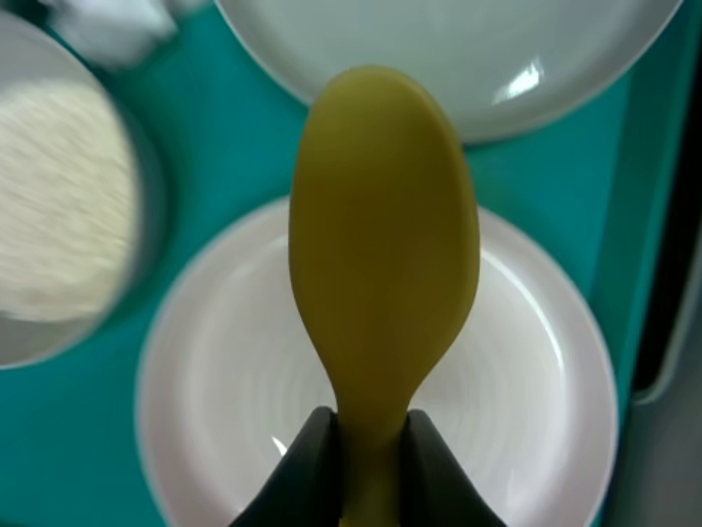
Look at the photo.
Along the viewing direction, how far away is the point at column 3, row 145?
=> Estimated at 8.0 inches.
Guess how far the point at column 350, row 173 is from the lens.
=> I'd say 3.9 inches.
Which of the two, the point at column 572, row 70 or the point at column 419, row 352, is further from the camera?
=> The point at column 572, row 70 is deeper.
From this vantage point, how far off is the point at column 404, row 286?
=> It's about 3.9 inches away.
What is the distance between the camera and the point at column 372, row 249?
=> 3.9 inches, roughly.
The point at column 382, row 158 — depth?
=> It's 3.8 inches away.
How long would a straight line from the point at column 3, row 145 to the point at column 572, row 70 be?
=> Looks like 9.3 inches.
